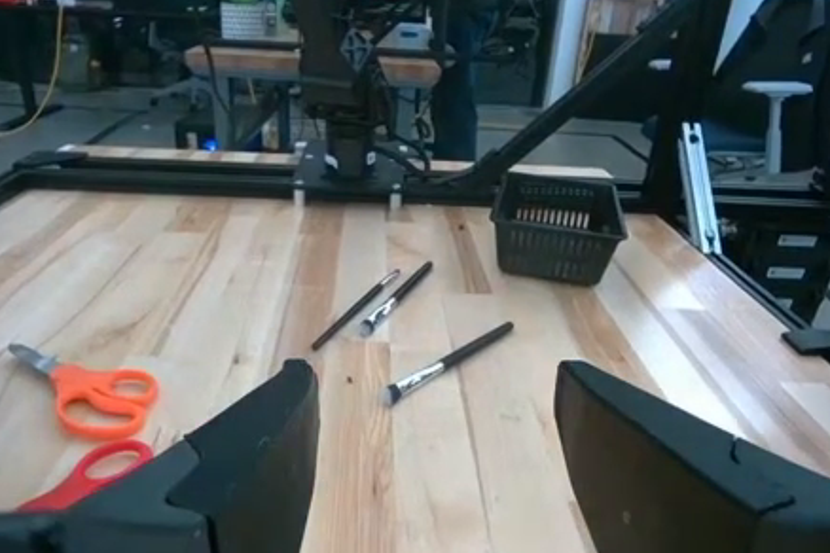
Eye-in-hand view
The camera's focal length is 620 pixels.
**Question:** How far ahead of the fingertips, along the approach axis, is the orange scissors at (88, 387)? In cm, please. Round it. Format: JSON
**Answer:** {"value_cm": 23}

**Question:** Determine whether the orange scissors at (88, 387) is positioned to the right of the gripper in the frame. Format: JSON
**Answer:** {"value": false}

**Question:** In the wrist cam view, is the orange scissors at (88, 387) up or down from where the gripper points, and by how much? In cm, please. Round it. Format: JSON Positive means up.
**Answer:** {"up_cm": -13}

